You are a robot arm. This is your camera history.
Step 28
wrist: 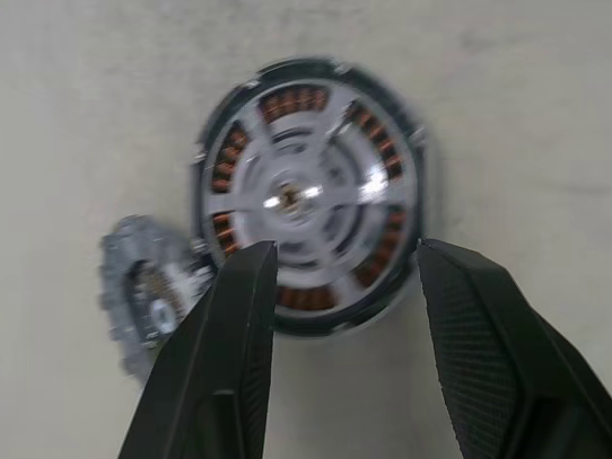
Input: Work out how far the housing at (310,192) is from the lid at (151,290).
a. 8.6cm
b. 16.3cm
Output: a
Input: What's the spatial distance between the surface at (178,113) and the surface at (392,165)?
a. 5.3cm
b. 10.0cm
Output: b
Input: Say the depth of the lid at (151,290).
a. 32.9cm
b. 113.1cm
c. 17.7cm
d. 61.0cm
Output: c
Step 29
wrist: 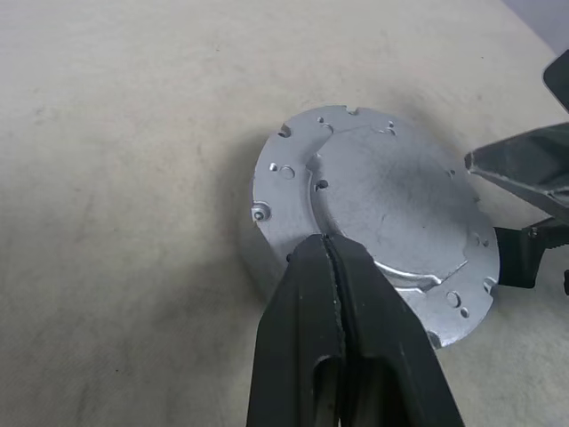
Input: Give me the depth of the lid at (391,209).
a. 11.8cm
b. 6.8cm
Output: a
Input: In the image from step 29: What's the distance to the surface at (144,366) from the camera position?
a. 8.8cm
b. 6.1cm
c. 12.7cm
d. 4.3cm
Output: a
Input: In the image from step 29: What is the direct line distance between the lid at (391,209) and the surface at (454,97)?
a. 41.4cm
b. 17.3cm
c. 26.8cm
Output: b
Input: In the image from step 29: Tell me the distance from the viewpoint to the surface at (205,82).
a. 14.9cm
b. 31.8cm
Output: a
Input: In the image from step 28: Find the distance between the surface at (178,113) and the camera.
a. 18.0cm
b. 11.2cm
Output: a
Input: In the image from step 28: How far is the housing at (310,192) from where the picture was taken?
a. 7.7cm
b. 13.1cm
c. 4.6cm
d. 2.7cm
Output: b
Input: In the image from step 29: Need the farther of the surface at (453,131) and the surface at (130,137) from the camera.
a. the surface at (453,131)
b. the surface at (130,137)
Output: a
